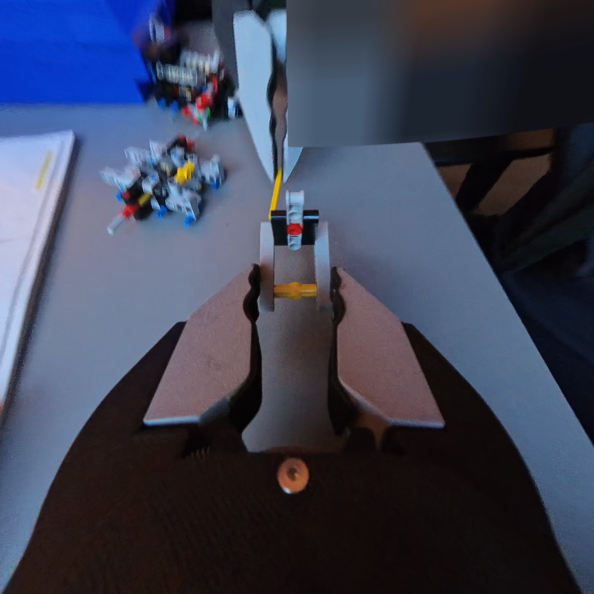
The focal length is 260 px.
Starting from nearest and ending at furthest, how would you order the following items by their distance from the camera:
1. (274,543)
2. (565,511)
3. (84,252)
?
1. (274,543)
2. (565,511)
3. (84,252)

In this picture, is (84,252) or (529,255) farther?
(529,255)

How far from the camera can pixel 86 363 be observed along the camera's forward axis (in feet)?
0.535

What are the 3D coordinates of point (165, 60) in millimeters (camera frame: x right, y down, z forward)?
(-131, -238, 258)

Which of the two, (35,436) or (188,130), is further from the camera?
(188,130)

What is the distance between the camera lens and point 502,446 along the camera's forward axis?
0.193 ft

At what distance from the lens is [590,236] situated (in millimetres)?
182

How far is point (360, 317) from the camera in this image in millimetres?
96

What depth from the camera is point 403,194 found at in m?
0.243

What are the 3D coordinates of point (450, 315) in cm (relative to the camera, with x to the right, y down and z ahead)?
(11.0, 1.3, 18.7)

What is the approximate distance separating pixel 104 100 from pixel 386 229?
13.29 inches

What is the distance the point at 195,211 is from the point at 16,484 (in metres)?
0.191

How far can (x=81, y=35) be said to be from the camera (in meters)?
0.232

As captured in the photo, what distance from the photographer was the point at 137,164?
0.222 m

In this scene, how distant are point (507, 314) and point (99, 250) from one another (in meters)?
0.309

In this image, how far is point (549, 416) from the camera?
15.8 cm

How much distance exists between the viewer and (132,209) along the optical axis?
19.9 cm

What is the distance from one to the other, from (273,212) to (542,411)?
19.7cm

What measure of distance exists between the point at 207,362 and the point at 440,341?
16.0cm

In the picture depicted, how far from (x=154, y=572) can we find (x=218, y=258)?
7.18 inches

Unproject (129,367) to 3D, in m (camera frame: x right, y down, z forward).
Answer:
(-0.104, 0.044, 0.163)

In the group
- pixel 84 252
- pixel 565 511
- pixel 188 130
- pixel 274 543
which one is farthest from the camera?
pixel 188 130

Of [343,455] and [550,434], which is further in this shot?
[550,434]
